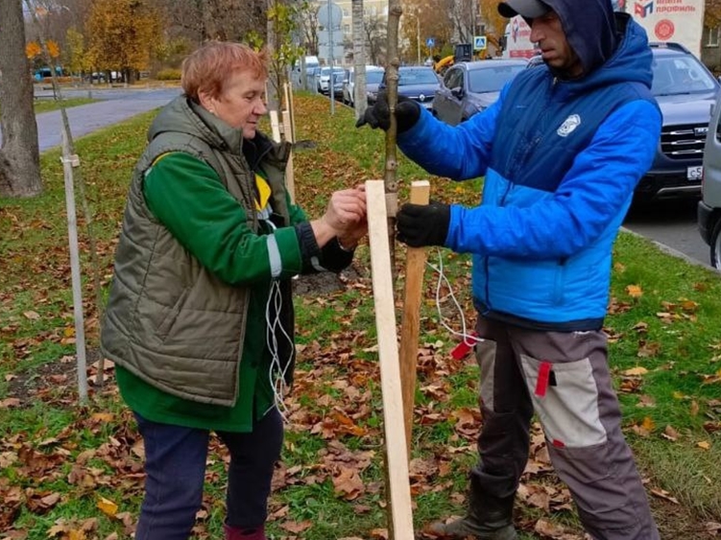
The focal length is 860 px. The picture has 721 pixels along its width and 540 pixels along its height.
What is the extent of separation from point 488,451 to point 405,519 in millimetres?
1136

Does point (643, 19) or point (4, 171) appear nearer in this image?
point (4, 171)

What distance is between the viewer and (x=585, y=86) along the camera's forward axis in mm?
2513

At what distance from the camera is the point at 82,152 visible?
1948 centimetres

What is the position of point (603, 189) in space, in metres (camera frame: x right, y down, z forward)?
(0.68, -0.22, 2.39)

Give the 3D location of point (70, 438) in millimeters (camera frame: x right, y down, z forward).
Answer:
(-1573, 917, 4623)

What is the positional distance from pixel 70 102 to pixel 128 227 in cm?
4040

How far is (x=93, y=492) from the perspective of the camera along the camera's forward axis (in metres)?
4.03

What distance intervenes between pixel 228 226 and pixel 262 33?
72.6ft

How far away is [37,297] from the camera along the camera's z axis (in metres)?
7.72

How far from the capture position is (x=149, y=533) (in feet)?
8.76

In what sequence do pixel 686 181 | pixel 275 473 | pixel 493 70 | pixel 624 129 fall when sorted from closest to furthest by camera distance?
pixel 624 129 → pixel 275 473 → pixel 686 181 → pixel 493 70

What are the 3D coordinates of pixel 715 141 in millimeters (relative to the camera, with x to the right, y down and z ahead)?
(2968, -1075, 7209)

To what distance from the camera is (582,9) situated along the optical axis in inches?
95.1

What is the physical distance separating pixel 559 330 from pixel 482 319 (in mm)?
430

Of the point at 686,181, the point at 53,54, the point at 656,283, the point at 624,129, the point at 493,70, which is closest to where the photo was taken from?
the point at 624,129

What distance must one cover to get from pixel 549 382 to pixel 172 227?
1.24 metres

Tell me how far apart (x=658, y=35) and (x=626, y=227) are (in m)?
8.60

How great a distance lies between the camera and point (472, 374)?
5.23 meters

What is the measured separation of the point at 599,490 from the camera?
2.67m

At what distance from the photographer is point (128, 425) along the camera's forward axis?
4734 mm

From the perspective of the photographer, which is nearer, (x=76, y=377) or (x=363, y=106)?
(x=76, y=377)
